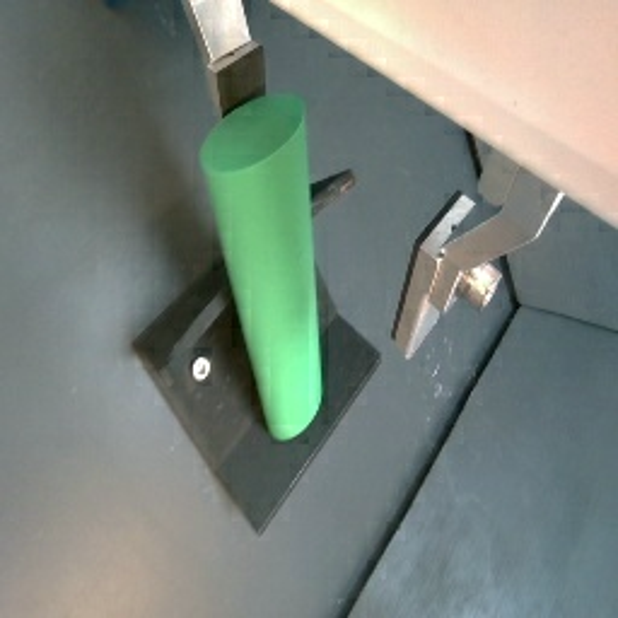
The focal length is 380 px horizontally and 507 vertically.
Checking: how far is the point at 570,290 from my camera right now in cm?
39.8 centimeters from the camera.
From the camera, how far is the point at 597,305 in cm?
Roughly 39.8 centimeters.
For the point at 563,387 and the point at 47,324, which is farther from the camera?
The point at 563,387 is further.
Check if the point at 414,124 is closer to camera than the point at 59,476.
No.
